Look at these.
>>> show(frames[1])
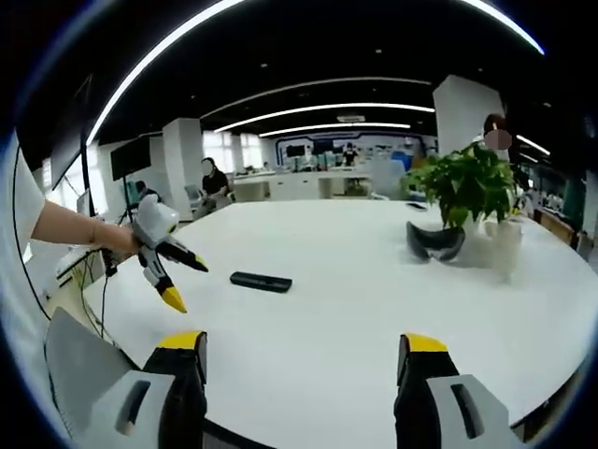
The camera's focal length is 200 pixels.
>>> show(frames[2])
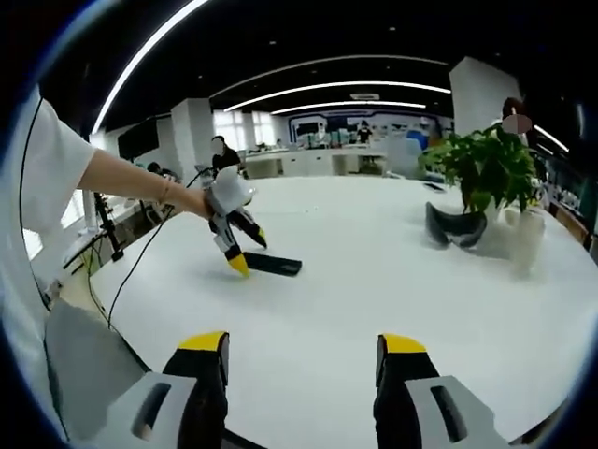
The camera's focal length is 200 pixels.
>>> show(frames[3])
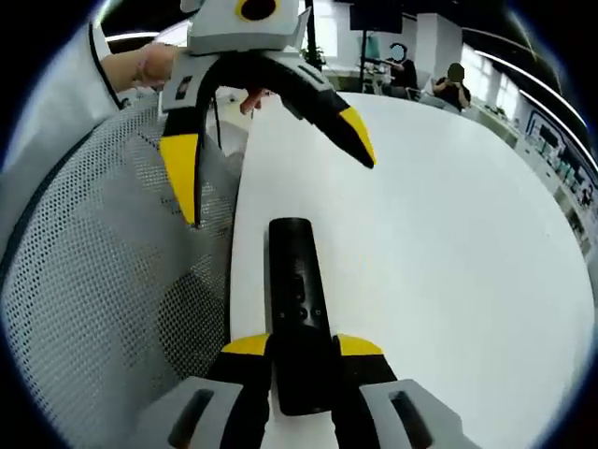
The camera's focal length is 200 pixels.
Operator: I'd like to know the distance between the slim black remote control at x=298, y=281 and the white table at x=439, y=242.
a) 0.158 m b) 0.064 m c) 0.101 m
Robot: a) 0.158 m
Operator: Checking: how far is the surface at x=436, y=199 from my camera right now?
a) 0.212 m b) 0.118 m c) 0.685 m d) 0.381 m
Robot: a) 0.212 m
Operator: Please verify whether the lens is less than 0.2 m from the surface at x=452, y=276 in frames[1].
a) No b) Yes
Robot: a) No
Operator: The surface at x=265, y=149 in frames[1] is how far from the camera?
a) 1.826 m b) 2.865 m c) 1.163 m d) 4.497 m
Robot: d) 4.497 m
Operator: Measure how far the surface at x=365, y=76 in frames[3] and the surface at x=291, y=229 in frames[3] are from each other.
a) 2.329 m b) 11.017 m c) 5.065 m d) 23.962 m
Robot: a) 2.329 m
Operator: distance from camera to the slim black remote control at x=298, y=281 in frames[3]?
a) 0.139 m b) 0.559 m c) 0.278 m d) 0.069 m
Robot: a) 0.139 m
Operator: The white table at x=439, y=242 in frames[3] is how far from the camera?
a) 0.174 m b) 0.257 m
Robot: a) 0.174 m
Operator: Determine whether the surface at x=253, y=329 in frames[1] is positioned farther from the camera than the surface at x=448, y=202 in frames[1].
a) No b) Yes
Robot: a) No
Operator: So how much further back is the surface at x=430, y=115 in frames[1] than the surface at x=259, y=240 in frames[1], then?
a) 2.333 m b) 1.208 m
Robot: a) 2.333 m
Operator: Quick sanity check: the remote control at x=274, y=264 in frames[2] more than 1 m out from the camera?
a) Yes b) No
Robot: b) No
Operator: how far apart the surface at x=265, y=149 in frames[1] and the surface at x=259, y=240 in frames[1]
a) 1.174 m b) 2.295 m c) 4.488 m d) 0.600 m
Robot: c) 4.488 m
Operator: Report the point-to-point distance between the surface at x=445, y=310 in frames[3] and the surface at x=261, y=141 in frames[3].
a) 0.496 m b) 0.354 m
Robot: b) 0.354 m
